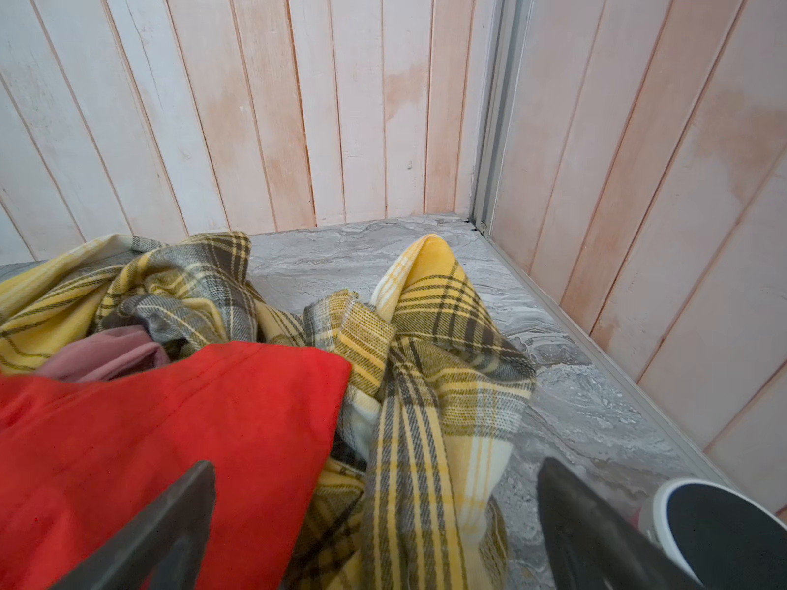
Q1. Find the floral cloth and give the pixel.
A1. I can't tell, because I don't see any floral cloth.

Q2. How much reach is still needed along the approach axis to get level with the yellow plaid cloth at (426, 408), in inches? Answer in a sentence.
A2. That'd be 2.1 inches.

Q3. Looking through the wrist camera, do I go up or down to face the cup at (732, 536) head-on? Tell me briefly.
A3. Down, as the camera sees it.

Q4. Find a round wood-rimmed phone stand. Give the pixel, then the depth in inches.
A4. I can't answer that: there isn't a round wood-rimmed phone stand in the photo.

